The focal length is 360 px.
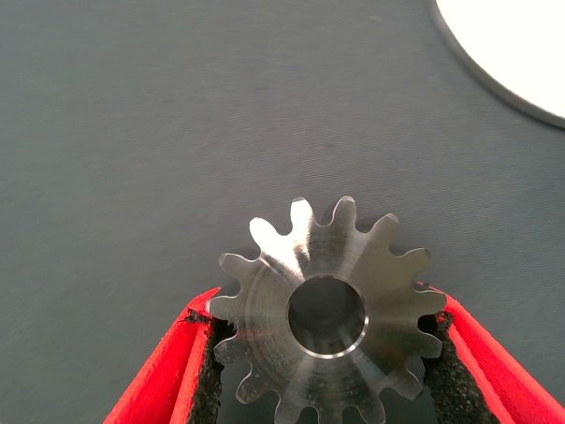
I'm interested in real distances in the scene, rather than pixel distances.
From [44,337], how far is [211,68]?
12.6cm

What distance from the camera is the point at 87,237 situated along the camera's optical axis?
0.468 ft

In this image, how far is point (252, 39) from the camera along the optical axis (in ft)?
0.425

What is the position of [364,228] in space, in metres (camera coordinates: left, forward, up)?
(-0.030, 0.130, -0.006)

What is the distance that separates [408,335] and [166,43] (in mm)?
127

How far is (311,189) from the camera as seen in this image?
0.434 feet

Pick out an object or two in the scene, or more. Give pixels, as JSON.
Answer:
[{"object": "larger gear", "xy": [326, 313]}]

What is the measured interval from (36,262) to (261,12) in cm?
13.1

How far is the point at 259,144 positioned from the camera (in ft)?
0.436

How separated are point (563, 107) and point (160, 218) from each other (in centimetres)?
14.8

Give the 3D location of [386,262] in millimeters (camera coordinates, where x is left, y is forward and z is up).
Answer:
(-21, 73, -10)

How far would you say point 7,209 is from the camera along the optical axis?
0.146m

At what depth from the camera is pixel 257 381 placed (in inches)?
2.91

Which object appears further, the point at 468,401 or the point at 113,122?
the point at 113,122

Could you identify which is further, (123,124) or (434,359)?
(123,124)

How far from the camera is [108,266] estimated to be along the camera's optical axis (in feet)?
0.467

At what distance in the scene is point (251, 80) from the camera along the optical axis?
0.430ft
